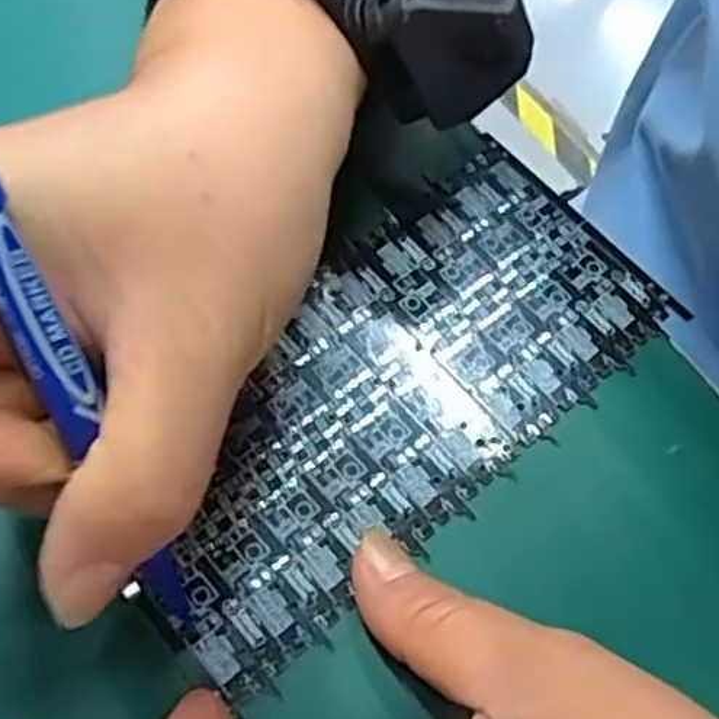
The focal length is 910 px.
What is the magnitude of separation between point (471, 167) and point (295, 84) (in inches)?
3.56

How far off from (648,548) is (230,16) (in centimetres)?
16.3

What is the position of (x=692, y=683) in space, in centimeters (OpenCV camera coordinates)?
(7.4, 7.2, 20.3)

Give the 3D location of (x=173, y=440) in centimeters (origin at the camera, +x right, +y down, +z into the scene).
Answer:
(-3.3, 1.4, 16.2)

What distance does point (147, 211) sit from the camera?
16.7 cm

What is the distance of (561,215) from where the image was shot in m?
0.270

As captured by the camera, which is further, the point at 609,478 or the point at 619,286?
the point at 619,286

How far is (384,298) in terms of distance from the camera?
0.254 metres

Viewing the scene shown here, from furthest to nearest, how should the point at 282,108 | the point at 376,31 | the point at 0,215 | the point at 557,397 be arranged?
the point at 557,397, the point at 376,31, the point at 282,108, the point at 0,215

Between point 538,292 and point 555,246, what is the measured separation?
0.017m

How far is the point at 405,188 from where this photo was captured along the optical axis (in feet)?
0.880

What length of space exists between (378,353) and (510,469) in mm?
47

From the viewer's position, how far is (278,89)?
194 mm

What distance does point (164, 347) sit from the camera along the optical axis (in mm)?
164

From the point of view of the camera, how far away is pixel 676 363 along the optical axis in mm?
253

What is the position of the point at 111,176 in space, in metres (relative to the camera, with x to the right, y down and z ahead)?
(-0.045, -0.033, 0.167)

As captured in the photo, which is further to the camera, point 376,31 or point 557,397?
point 557,397

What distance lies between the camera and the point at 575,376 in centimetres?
24.9

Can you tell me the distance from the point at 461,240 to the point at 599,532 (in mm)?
91

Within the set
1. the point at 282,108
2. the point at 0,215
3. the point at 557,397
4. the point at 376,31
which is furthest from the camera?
the point at 557,397

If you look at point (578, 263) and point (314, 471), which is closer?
point (314, 471)

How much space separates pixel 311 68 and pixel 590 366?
0.110 meters

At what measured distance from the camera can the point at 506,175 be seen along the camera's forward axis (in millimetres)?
275
